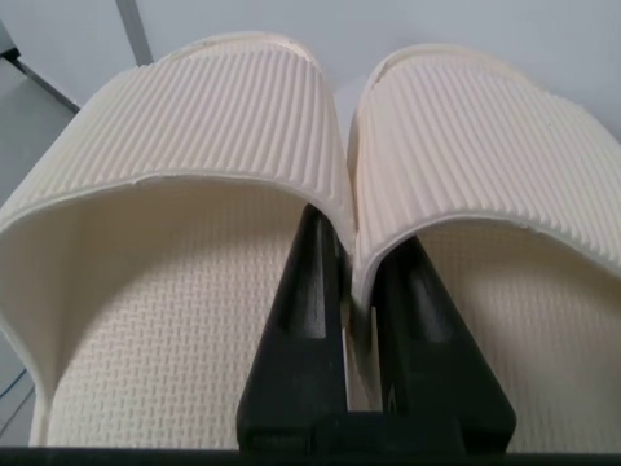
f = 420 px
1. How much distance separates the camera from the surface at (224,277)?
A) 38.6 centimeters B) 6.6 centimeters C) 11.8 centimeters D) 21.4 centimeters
D
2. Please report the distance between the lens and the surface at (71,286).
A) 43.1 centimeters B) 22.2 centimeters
B
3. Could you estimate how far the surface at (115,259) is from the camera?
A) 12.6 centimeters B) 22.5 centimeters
B
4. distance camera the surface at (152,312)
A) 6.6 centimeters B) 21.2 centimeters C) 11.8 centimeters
B
